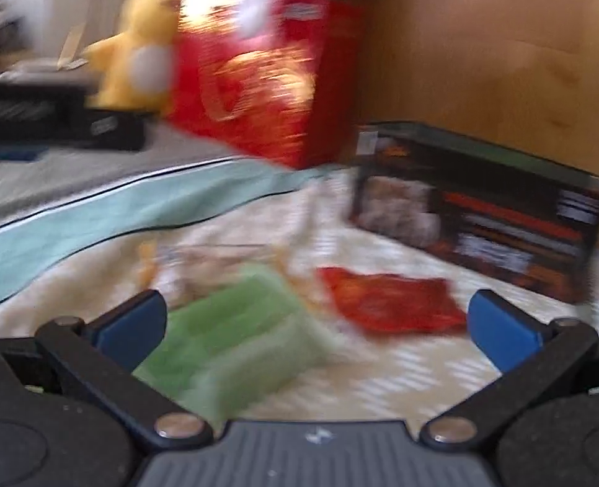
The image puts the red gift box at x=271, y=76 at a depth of 48.5 cm.
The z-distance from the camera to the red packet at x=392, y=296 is 26.1 cm.
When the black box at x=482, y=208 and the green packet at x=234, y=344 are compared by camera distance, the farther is the black box.
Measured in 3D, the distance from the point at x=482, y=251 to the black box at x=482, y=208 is 3.2 cm.
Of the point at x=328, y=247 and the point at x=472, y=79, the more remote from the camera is the point at x=472, y=79.
